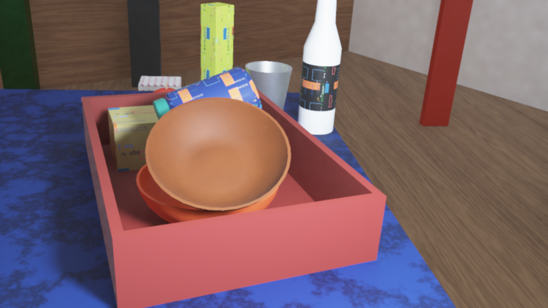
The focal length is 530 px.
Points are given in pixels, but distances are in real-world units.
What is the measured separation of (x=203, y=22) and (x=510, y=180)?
1.880m

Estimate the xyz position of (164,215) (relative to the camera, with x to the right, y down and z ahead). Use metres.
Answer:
(-0.112, 0.063, 0.539)

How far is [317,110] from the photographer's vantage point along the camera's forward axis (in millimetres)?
852

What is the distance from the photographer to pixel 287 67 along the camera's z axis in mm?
936

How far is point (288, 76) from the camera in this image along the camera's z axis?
90.5cm

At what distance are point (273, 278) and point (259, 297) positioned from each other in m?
0.029

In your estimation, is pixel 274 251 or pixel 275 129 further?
pixel 275 129

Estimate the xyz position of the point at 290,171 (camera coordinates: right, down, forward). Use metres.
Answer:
(0.023, 0.023, 0.711)

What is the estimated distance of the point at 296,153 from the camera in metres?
0.688

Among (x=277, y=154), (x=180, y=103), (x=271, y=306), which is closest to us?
(x=271, y=306)

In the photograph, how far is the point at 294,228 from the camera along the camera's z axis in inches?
19.34

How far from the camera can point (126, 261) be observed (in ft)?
1.437

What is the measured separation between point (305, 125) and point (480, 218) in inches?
55.03

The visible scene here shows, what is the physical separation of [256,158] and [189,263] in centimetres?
15.8

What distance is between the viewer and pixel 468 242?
185.8cm

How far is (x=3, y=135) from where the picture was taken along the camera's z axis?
791 millimetres

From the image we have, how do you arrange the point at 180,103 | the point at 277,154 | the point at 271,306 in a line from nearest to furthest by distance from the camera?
the point at 271,306
the point at 277,154
the point at 180,103

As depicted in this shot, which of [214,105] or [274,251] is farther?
[214,105]

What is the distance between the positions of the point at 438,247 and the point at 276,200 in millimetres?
1322

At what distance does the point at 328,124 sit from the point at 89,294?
1.642 ft

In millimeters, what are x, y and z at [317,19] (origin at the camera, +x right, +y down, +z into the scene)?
(67, -208, 814)

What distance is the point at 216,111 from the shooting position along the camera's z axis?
590 mm

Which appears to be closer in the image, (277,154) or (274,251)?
(274,251)
